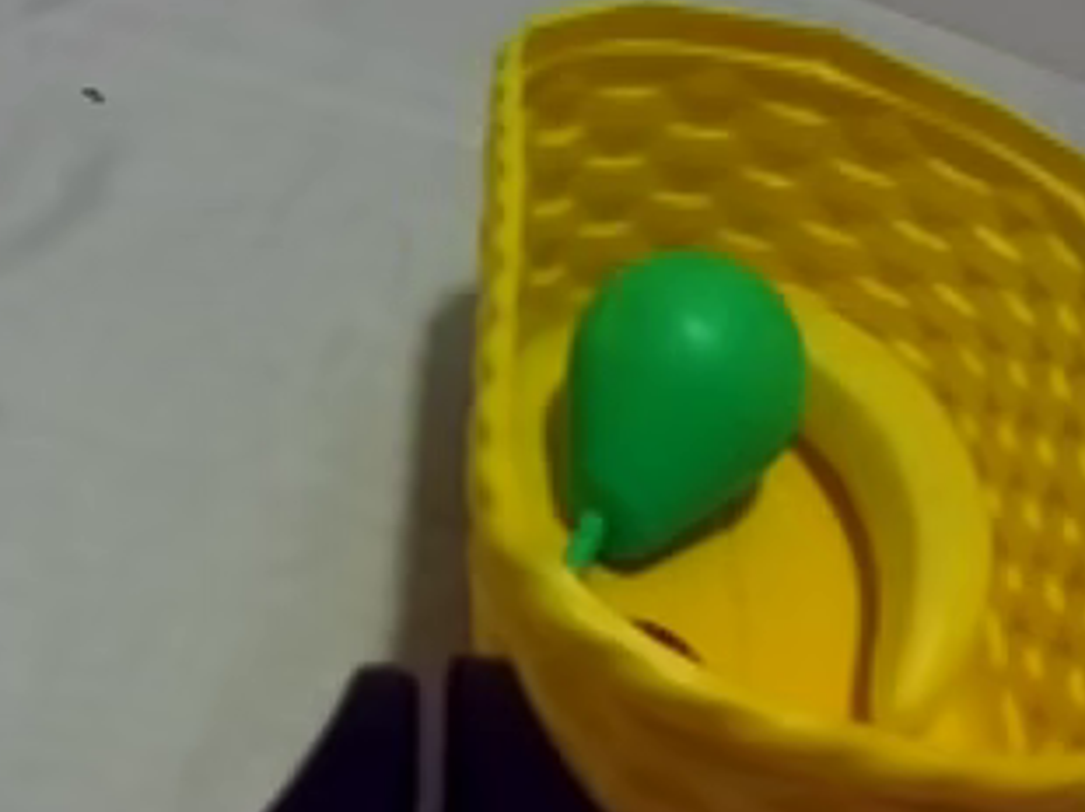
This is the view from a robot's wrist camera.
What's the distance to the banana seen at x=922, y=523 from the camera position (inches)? Around 13.3 in
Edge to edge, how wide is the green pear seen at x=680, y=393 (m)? Around 0.061 m
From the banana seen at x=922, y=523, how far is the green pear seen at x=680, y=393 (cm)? Around 7.6 cm
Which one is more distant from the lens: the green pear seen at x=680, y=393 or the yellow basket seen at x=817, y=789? The green pear
